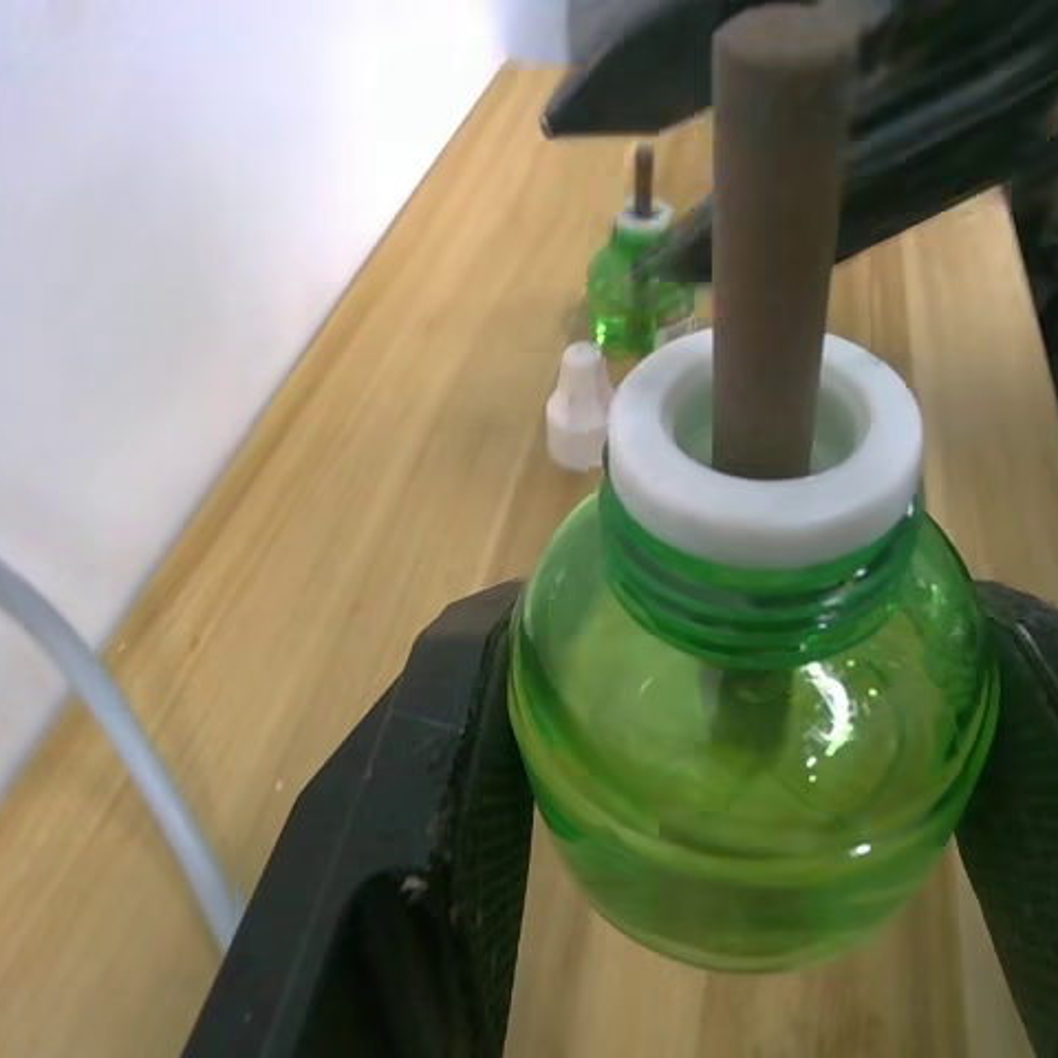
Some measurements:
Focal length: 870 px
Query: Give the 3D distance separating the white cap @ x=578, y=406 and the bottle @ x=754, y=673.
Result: 0.214 m
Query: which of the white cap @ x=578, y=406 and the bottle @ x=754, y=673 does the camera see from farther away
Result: the white cap
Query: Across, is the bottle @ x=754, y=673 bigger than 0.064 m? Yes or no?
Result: no
